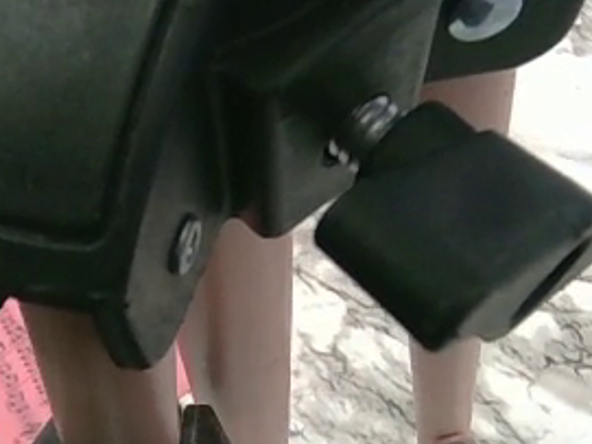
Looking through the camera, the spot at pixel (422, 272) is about 7.8 cm away.
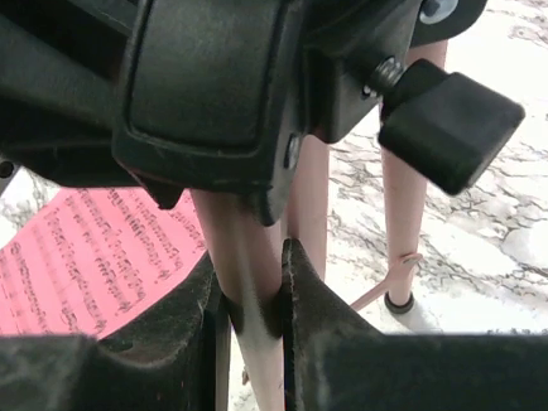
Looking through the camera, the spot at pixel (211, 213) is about 7.8 cm away.
